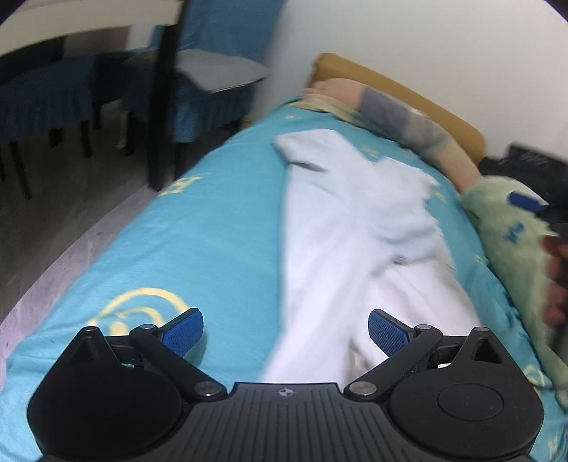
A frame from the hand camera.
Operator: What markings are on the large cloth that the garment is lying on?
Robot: Yellowish curved, swirling designs
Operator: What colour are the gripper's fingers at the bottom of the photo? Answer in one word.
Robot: Black
Operator: From where the camera sits, does the white shirt seen at (341, 249) lie nearer than the spot at pixel (99, 378)? Return a boolean.
Robot: False
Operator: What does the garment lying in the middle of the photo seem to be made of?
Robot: It seems to be made of soft fabric.
Operator: Check whether the turquoise bedsheet seen at (213, 231) lies at a greater depth than the spot at pixel (193, 423). Return a boolean.
Robot: True
